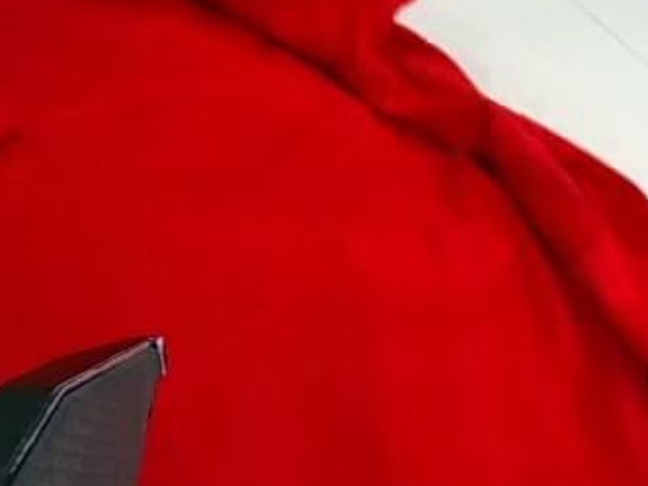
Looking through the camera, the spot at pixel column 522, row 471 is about 7 in away.
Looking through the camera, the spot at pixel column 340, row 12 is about 11 in away.
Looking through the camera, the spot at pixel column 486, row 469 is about 7 in away.
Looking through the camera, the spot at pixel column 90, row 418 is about 3 in away.
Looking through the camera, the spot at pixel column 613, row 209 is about 10 in away.
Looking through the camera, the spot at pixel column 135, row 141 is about 9 in away.
